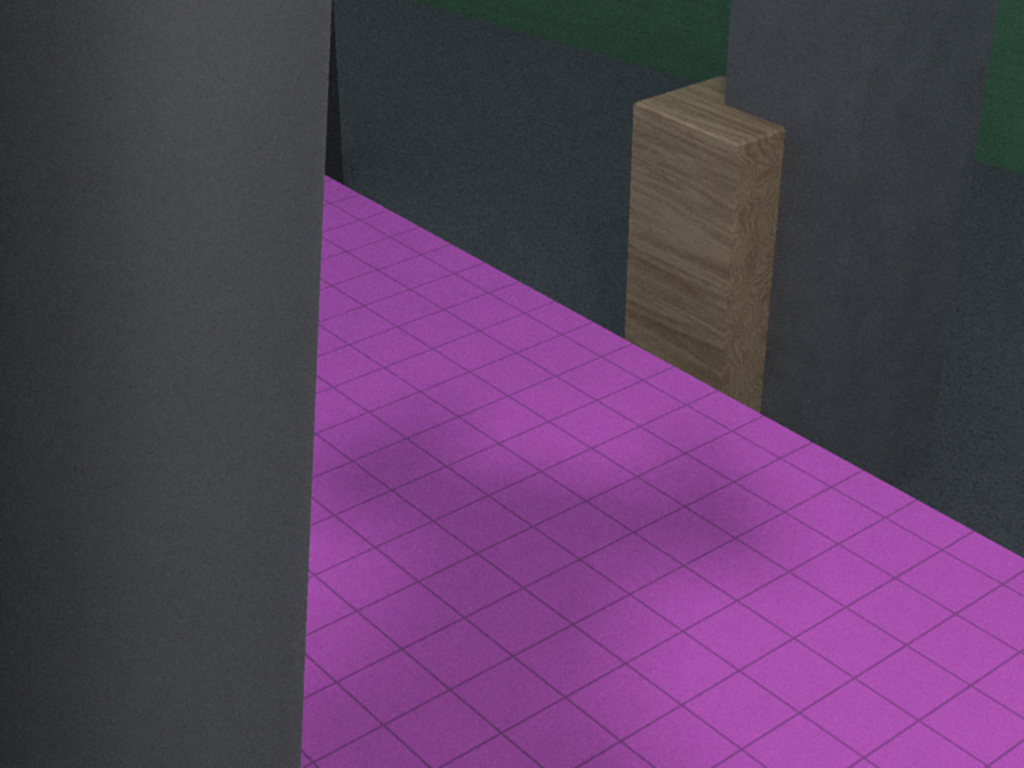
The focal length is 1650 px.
[request] Tell me the distance from the viewpoint to the spot at pixel (552, 222).
A. 3327 millimetres
B. 10986 millimetres
C. 4954 millimetres
D. 7377 millimetres
[reply] A.
[request] Tell me the distance from the viewpoint to the spot at pixel (68, 30).
A. 34 millimetres
B. 120 millimetres
C. 225 millimetres
D. 64 millimetres
[reply] C.
[request] Tell me the distance from the viewpoint to the spot at pixel (86, 325).
A. 161 millimetres
B. 239 millimetres
[reply] B.
[request] Tell me the distance from the viewpoint to the spot at pixel (312, 641).
A. 1077 millimetres
B. 737 millimetres
[reply] B.
[request] Tell me the distance from the viewpoint to the spot at pixel (919, 160).
A. 4719 millimetres
B. 21160 millimetres
C. 9992 millimetres
D. 2228 millimetres
[reply] D.
[request] Tell me the distance from the viewpoint to the spot at pixel (807, 331).
A. 2314 millimetres
B. 1064 millimetres
[reply] A.
[request] Estimate how far from the lens the spot at pixel (10, 273) is.
A. 239 millimetres
B. 748 millimetres
C. 423 millimetres
D. 1323 millimetres
[reply] A.
